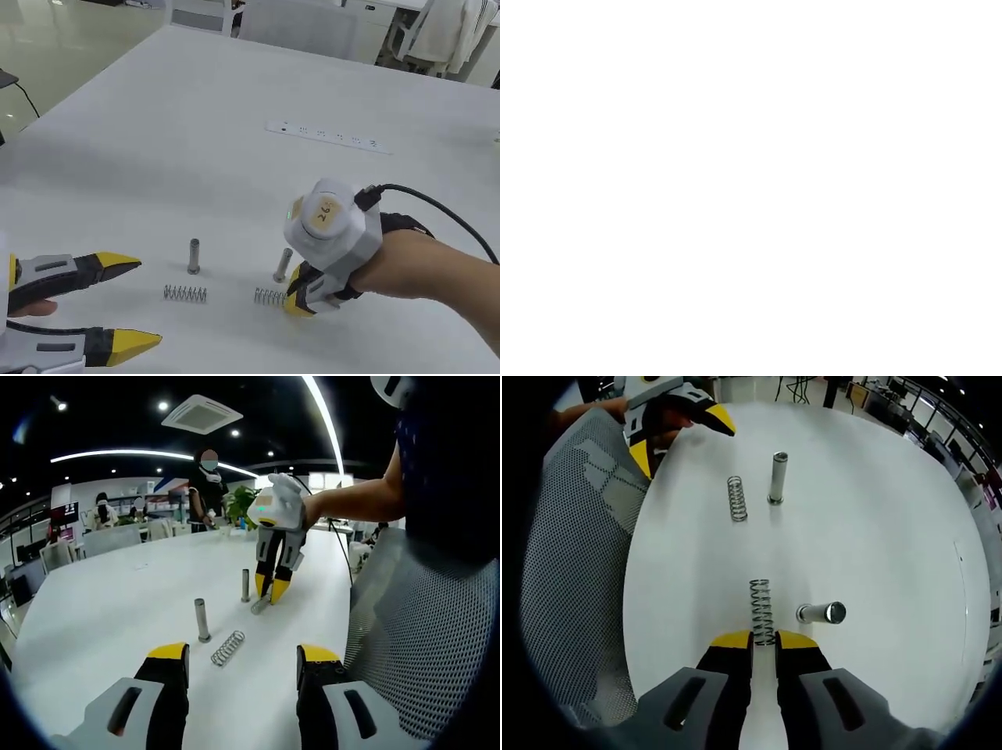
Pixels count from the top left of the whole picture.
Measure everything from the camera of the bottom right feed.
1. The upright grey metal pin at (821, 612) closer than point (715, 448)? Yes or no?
Yes.
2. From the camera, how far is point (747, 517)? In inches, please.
About 6.1 inches.
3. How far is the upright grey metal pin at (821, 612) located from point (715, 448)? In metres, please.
About 0.254 metres.
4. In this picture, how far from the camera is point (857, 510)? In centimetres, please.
About 16.1 centimetres.
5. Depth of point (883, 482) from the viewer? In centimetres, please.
About 18.6 centimetres.
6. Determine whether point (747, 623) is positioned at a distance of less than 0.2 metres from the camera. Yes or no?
Yes.
